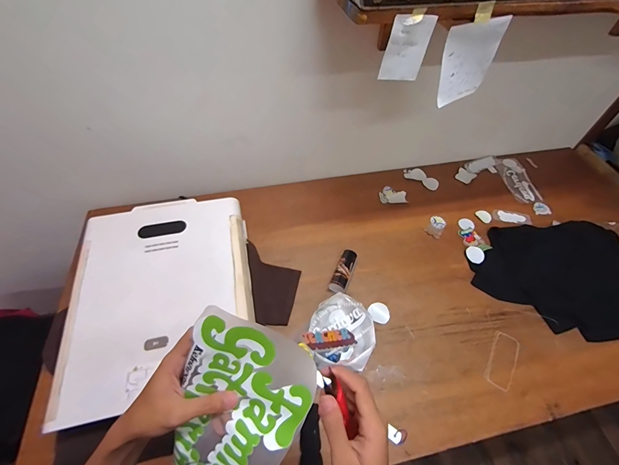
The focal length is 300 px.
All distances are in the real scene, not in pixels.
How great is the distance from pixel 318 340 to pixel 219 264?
0.323 metres

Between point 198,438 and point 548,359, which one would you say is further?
point 548,359

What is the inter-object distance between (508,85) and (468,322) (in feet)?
2.713

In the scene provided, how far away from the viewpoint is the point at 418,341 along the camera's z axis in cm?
83.0

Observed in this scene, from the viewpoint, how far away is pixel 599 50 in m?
0.991

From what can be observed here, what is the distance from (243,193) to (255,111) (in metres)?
0.284

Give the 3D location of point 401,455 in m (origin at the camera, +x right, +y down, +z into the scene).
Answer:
(0.210, 0.505, 0.682)

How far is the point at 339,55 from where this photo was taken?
888mm

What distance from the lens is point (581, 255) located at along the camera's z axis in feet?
3.204

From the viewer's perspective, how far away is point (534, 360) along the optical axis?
0.806 m

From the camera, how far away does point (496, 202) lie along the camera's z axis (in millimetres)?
1136

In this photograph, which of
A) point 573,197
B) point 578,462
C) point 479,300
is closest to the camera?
point 479,300

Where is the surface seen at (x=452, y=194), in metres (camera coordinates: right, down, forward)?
(0.554, -0.149, 1.162)

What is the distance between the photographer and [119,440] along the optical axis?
0.314m

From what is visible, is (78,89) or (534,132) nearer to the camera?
(78,89)

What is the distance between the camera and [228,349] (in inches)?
12.25

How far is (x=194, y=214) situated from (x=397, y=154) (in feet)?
2.598

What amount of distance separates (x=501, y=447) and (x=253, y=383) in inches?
61.33

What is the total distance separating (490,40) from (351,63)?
1.442 ft

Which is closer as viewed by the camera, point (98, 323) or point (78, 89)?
point (98, 323)

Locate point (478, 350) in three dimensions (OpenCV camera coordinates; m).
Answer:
(0.462, 0.323, 0.821)

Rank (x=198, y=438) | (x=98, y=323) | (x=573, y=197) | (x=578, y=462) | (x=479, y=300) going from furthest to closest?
(x=578, y=462) → (x=573, y=197) → (x=479, y=300) → (x=98, y=323) → (x=198, y=438)

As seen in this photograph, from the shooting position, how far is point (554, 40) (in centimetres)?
100.6
